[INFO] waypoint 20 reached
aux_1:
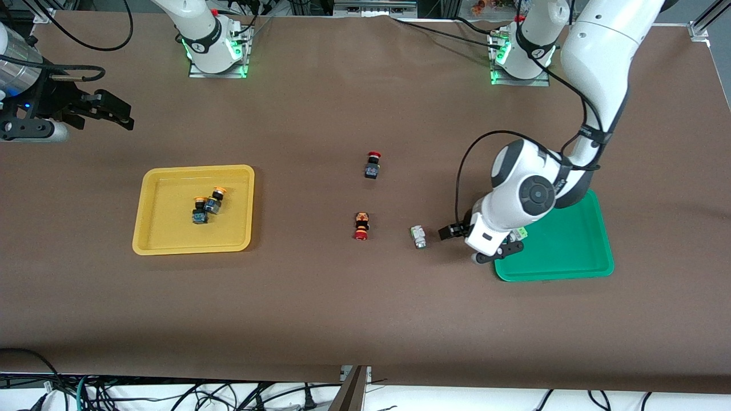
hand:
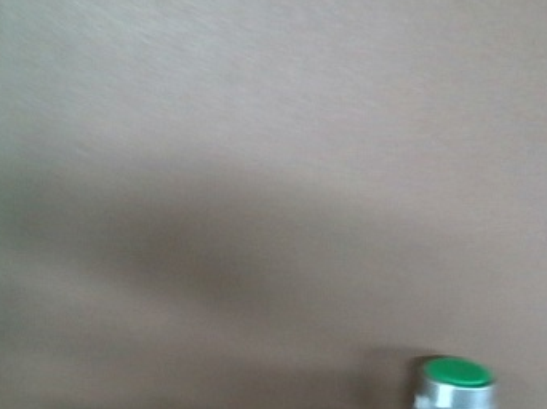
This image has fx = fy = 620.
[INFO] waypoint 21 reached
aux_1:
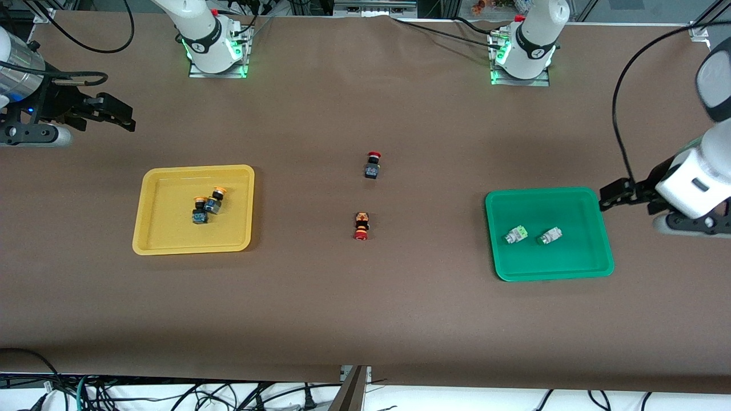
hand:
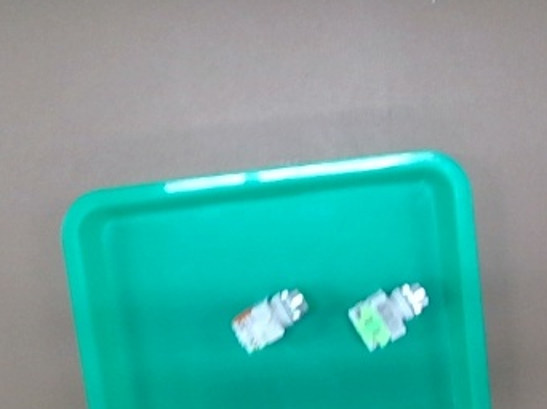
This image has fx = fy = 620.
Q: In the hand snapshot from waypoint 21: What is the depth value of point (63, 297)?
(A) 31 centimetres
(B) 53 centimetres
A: (B) 53 centimetres
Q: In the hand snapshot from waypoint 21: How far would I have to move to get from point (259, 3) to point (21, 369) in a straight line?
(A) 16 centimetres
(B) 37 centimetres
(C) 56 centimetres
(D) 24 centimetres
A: (B) 37 centimetres
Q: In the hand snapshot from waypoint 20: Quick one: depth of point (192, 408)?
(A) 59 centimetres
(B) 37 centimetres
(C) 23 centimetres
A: (C) 23 centimetres
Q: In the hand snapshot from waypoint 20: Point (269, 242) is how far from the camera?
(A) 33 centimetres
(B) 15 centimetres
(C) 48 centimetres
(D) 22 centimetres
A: (D) 22 centimetres
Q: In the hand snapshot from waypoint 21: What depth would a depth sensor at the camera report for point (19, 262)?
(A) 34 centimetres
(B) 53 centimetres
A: (B) 53 centimetres
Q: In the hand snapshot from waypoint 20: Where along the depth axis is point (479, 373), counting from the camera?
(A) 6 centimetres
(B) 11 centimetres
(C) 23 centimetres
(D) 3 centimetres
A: (C) 23 centimetres
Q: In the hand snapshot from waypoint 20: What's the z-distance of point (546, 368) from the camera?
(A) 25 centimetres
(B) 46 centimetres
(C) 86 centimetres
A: (A) 25 centimetres
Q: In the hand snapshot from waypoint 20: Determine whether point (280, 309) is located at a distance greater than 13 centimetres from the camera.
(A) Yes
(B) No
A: (A) Yes
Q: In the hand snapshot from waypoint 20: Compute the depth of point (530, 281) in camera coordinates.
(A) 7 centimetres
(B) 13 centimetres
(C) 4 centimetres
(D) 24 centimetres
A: (D) 24 centimetres
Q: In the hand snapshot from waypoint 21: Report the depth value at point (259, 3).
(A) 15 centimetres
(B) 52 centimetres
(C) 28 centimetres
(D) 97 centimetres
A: (B) 52 centimetres
